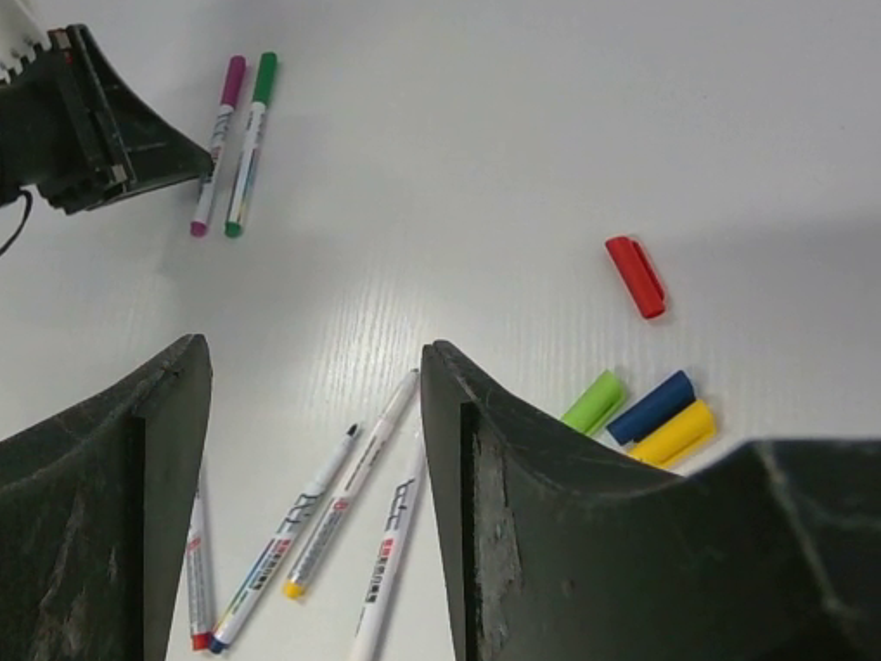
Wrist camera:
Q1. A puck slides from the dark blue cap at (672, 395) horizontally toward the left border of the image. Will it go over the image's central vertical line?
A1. yes

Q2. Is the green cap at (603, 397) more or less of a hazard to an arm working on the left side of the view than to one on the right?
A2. less

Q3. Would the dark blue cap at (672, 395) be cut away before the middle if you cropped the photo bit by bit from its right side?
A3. yes

